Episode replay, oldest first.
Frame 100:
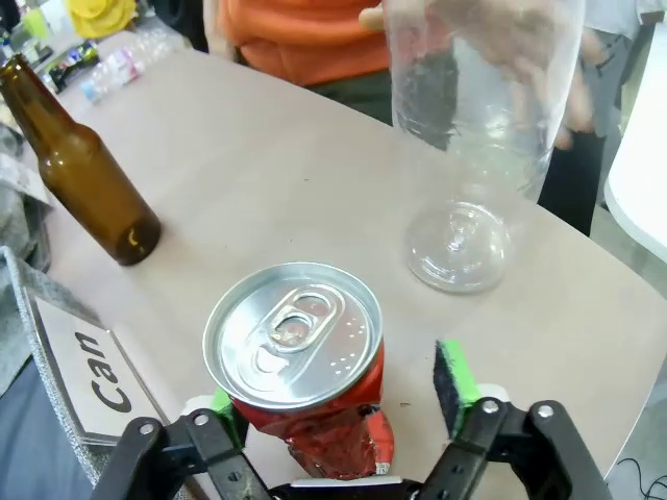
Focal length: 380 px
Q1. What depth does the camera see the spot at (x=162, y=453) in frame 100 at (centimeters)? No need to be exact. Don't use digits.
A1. Nine centimetres.

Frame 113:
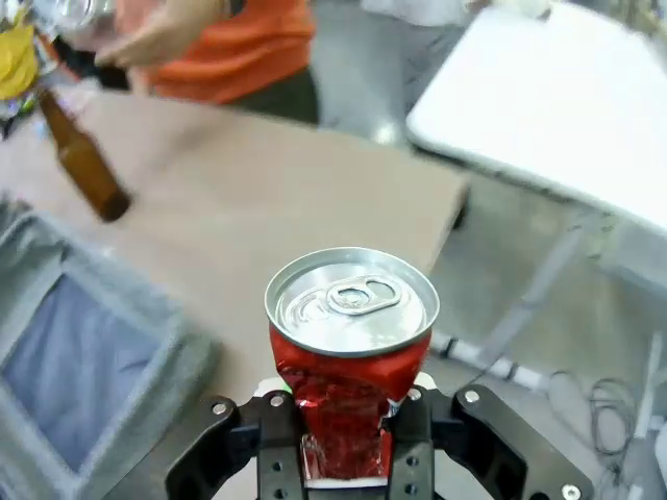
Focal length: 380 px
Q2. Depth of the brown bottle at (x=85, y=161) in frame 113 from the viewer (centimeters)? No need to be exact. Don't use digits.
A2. Thirty-five centimetres.

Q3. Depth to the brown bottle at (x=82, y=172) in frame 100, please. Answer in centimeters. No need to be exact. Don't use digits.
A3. Twenty-one centimetres.

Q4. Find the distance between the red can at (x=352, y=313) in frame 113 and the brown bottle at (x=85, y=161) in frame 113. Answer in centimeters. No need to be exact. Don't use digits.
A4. Forty centimetres.

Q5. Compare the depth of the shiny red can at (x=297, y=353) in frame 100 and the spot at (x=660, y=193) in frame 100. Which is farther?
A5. The spot at (x=660, y=193) in frame 100.

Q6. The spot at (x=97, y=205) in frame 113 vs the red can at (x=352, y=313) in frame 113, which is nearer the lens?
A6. The red can at (x=352, y=313) in frame 113.

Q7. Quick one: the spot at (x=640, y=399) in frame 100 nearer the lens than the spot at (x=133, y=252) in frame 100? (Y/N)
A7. Y.

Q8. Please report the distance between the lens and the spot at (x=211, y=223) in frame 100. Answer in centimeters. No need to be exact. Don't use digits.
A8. Thirty centimetres.

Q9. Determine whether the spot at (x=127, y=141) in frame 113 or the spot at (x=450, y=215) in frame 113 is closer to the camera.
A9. The spot at (x=450, y=215) in frame 113.

